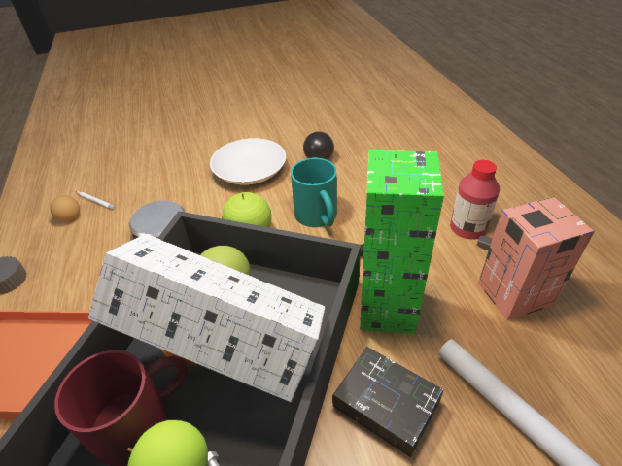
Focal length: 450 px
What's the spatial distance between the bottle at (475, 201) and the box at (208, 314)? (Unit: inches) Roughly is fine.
Roughly 16 inches.
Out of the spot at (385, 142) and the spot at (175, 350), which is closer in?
The spot at (175, 350).
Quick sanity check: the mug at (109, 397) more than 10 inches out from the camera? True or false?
True.
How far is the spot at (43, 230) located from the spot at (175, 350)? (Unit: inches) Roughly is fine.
Roughly 17 inches.
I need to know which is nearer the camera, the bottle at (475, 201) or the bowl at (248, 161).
The bottle.
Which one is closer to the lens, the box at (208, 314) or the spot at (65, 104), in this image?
The box at (208, 314).
